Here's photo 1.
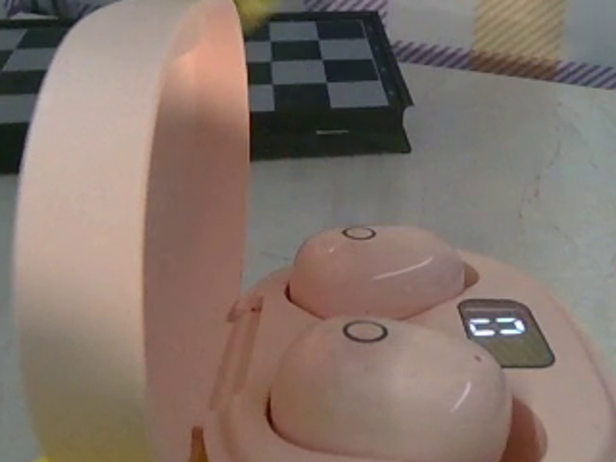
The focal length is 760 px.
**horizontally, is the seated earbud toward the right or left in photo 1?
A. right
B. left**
A

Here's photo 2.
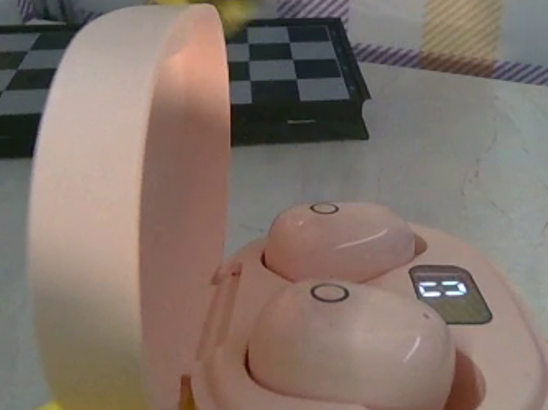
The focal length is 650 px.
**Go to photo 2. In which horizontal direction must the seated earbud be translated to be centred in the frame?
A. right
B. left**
B

